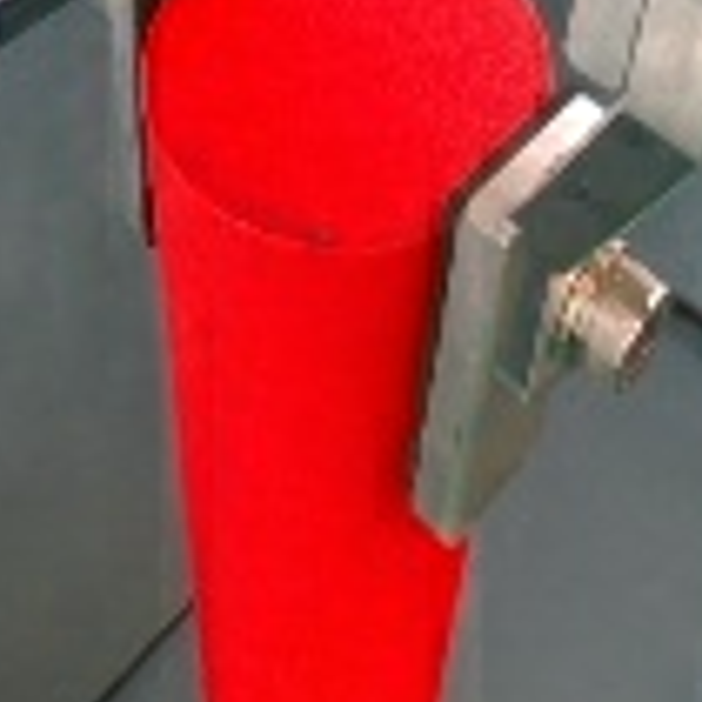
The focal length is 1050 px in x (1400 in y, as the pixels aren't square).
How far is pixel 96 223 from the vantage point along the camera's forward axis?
0.478 metres

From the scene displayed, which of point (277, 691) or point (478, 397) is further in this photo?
point (277, 691)

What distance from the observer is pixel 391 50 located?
0.435 ft

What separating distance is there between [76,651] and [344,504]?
34.4cm

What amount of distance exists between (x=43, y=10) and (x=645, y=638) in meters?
0.368

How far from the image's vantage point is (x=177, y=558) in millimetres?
488

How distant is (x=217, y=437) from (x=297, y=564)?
0.018 m

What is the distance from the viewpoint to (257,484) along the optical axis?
142mm

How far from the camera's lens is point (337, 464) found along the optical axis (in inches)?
5.39

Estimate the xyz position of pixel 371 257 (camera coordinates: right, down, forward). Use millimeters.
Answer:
(2, -8, 121)

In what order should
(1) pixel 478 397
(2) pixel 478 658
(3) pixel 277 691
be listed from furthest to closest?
(2) pixel 478 658 → (3) pixel 277 691 → (1) pixel 478 397

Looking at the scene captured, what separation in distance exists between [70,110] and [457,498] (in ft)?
1.254

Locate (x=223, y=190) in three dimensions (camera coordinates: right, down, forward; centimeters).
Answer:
(-1.5, -1.4, 12.2)

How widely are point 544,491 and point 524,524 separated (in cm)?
2.2

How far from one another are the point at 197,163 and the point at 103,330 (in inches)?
14.32

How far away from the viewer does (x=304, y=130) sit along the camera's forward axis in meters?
0.126

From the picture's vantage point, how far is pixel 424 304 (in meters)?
0.126

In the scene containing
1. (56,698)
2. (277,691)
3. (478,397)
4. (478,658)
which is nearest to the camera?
(478,397)

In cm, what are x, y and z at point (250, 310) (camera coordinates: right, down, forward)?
(-1.2, -0.3, 12.6)

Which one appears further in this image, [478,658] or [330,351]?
[478,658]

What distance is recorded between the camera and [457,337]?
120 millimetres

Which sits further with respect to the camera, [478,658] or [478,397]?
[478,658]

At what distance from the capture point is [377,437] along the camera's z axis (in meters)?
0.136
